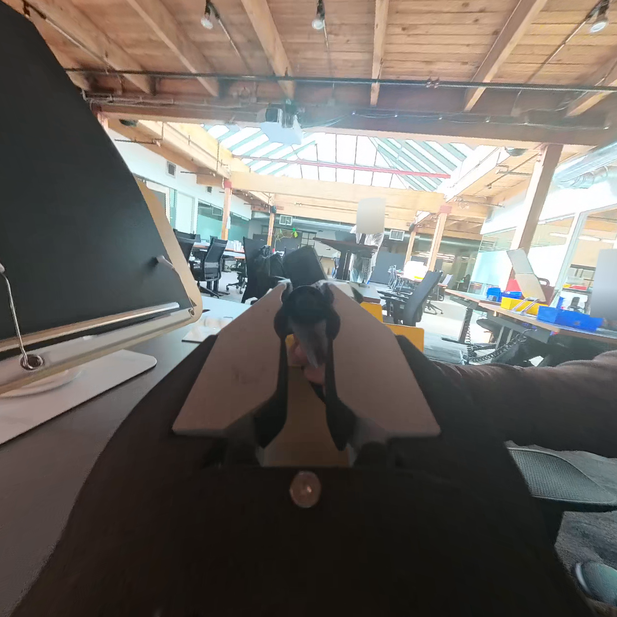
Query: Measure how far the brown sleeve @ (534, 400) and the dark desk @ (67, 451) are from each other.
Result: 51.1 cm.
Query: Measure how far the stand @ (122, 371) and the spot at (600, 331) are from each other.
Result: 258.2 cm.
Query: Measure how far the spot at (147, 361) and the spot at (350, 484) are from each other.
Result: 42.5 cm.
